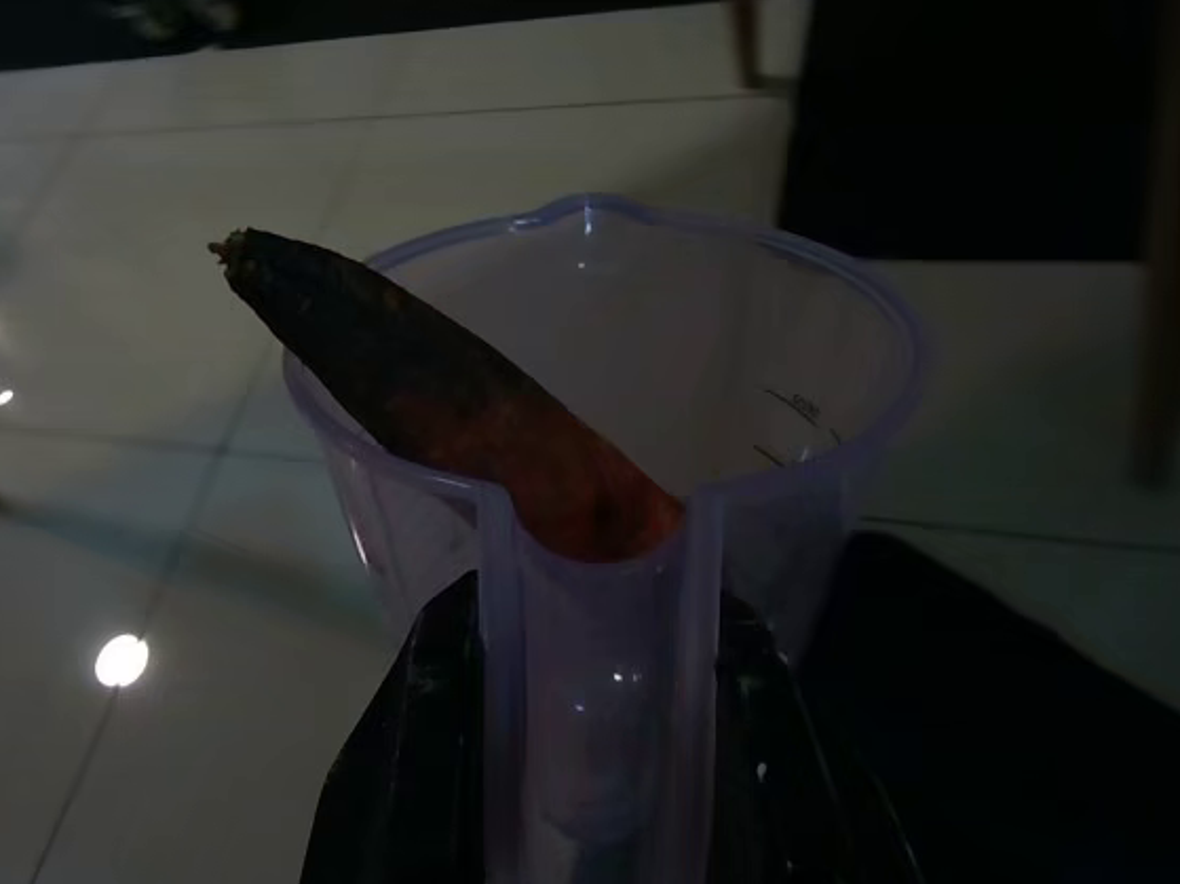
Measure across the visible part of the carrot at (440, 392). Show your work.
Physical size ≈ 1.9 cm
Endpoints: (397, 454), (478, 338)
Apparent size = sqrt((478 - 397)^2 + (454 - 338)^2) = 141 px
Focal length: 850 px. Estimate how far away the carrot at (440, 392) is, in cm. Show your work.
Distance = focal length * physical size / apparent size = 850 * 1.9 / 141 = 11.5 cm
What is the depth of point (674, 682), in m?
0.085
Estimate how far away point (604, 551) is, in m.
0.107
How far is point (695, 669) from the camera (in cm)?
8.2
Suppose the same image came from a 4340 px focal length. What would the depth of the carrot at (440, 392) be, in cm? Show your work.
Distance = focal length * physical size / apparent size = 4340 * 1.9 / 141 = 58.5 cm
